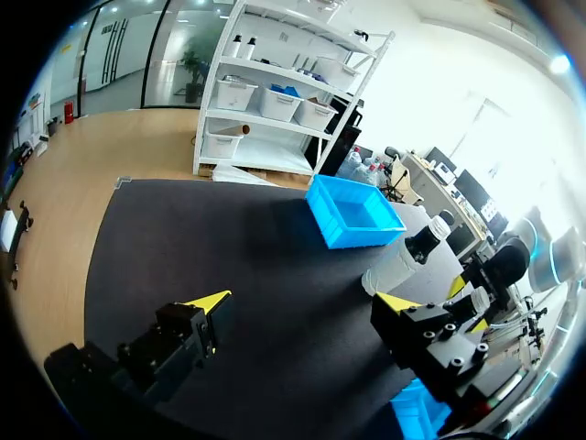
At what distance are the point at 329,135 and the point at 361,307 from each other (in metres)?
1.462

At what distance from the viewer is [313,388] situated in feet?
0.662

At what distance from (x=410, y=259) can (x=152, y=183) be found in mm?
526

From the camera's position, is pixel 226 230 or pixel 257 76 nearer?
pixel 226 230

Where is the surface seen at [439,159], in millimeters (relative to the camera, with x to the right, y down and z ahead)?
(2115, -995, 2295)

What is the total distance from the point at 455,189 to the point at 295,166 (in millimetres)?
2241

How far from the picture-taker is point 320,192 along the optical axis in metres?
0.417

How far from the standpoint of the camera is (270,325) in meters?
0.250

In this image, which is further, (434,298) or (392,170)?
(392,170)

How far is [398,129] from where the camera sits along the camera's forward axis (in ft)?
6.686

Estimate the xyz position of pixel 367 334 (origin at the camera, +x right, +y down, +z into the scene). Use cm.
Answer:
(12.1, 20.2, 29.7)

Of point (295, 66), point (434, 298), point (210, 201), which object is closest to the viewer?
point (210, 201)

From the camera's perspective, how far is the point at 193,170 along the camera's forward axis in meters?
1.300

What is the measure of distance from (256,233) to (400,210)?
58.6cm

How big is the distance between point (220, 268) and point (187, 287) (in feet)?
0.208

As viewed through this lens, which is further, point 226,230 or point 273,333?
point 226,230

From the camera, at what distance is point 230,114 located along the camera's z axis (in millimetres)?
1089

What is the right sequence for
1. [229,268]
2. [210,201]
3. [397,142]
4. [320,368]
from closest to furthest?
[320,368] → [229,268] → [210,201] → [397,142]

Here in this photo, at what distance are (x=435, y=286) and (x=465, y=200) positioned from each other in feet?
7.678

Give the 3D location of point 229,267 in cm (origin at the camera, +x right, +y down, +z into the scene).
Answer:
(-11.5, 6.9, 28.7)

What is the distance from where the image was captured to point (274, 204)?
1.407 feet

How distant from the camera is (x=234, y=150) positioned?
135.2cm

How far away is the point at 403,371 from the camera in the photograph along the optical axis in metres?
0.254
